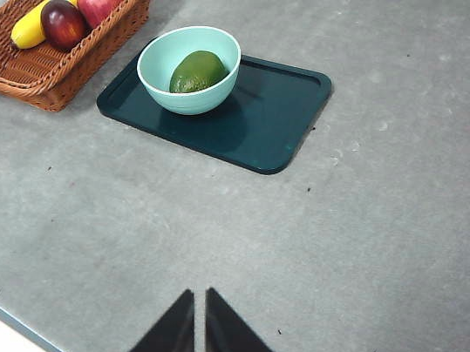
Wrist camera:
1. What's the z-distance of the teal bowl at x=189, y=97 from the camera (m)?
The teal bowl at x=189, y=97 sits about 0.426m away.
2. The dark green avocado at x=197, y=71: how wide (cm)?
Maybe 6.7cm.
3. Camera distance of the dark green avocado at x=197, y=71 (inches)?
17.5in.
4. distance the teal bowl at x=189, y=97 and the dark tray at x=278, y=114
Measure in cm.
They're about 11.1cm apart.
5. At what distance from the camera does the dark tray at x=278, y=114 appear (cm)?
Its depth is about 46.4cm.
